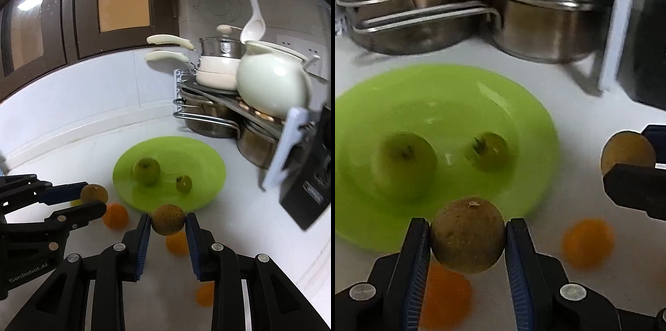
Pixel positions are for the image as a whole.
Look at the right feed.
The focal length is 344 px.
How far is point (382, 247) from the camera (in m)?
0.212
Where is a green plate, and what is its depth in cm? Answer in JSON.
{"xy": [360, 120], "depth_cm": 32.2}
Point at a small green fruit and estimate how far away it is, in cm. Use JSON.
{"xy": [488, 150], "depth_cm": 26.2}
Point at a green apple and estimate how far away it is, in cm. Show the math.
Pixel: (404, 165)
Edges: (404, 131), (404, 202)
Size in the image = 202 - 131 = 71 px
Actual size ~ 5.0 cm
Distance from the camera = focal length * actual size / size in the image = 344 * 5.0 / 71 = 24.2 cm
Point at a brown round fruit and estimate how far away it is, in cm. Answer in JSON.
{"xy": [467, 235], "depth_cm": 11.0}
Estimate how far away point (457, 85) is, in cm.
35.1
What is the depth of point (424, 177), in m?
0.235
